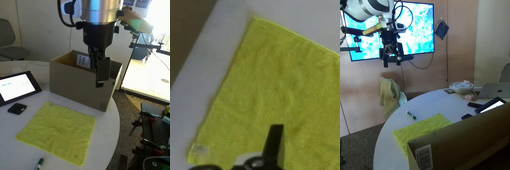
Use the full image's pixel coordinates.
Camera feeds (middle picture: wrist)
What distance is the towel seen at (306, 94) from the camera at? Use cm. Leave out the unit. 57.6
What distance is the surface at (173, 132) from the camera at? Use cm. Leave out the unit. 70.5
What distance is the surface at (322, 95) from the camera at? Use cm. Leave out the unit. 56.3
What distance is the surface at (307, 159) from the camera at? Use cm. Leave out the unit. 58.9
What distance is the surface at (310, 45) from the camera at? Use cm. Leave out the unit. 56.8
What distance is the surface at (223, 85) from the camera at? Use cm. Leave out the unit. 64.7
